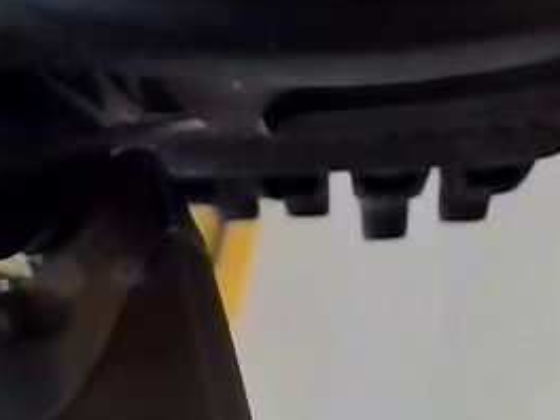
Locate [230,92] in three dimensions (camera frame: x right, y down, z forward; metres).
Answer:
(-0.005, -0.012, 0.067)

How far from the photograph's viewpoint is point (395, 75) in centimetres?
6.2

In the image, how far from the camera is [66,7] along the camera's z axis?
56mm

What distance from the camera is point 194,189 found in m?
0.09

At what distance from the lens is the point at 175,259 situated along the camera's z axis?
74 millimetres

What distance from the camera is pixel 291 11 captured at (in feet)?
0.19

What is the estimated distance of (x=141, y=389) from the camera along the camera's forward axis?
0.07 metres

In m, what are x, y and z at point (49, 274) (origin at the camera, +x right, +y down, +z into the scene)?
(-0.022, 0.006, 0.060)

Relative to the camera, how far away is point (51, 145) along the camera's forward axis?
2.69 inches

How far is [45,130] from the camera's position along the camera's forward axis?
0.07 m

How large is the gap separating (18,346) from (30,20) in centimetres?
2.9

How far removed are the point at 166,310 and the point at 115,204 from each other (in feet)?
0.04

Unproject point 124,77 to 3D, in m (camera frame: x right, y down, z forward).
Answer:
(-0.015, -0.013, 0.065)

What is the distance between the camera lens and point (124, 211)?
2.74 inches
